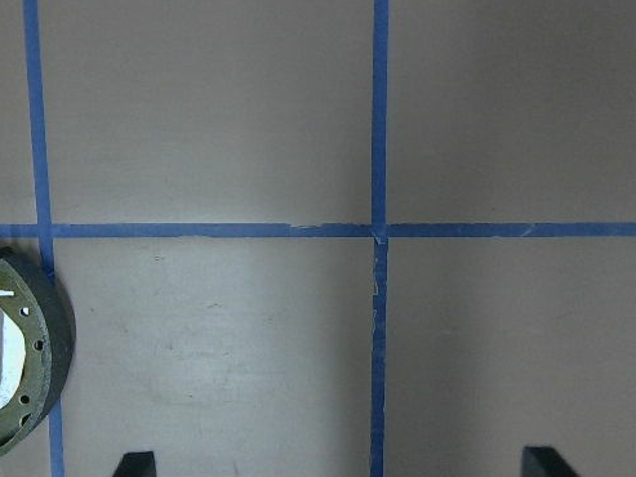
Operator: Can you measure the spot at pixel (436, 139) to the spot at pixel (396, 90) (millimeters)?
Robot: About 44 millimeters
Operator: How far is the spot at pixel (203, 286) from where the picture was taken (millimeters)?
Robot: About 427 millimeters
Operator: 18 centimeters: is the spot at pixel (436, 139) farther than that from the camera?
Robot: Yes
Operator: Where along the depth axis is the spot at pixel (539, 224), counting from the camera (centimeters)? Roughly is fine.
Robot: About 43 centimeters
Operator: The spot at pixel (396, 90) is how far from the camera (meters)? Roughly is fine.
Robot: About 0.41 meters
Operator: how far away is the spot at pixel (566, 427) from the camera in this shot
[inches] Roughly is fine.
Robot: About 17 inches
